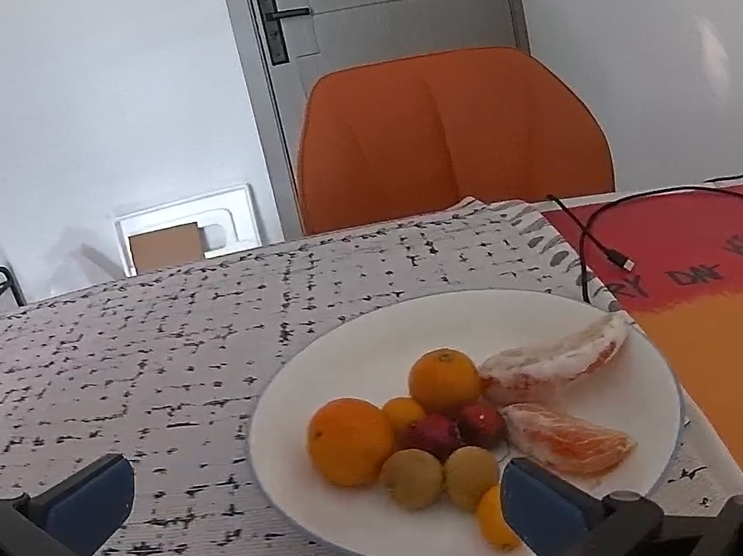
Prompt: Suppose I rotate this shot 90° counterclockwise to make it portrait. Will the peeled segment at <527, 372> sit lower or higher in the frame than the small orange at <351, 441>?
Response: higher

Prompt: To get the peeled segment centred in the shot as soon as possible, should the camera turn left or right?
Response: right

